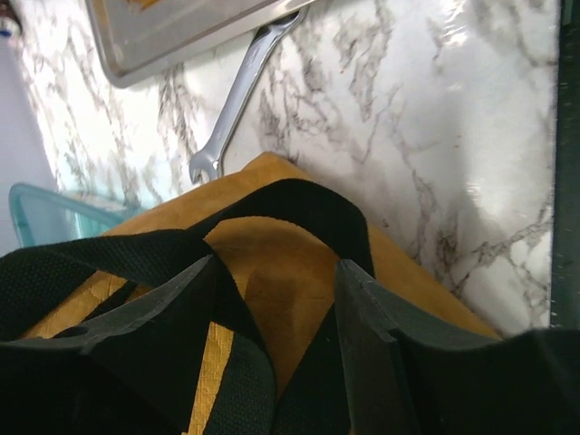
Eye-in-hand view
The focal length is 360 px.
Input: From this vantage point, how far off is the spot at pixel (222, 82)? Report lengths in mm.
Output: 332 mm
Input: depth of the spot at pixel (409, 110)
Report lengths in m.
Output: 0.243 m
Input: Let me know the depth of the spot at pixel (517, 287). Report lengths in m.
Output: 0.237 m
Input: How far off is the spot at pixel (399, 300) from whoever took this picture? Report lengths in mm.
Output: 97 mm
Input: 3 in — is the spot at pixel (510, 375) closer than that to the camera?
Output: Yes
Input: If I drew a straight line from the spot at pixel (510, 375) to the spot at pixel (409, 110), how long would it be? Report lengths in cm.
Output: 23.0 cm
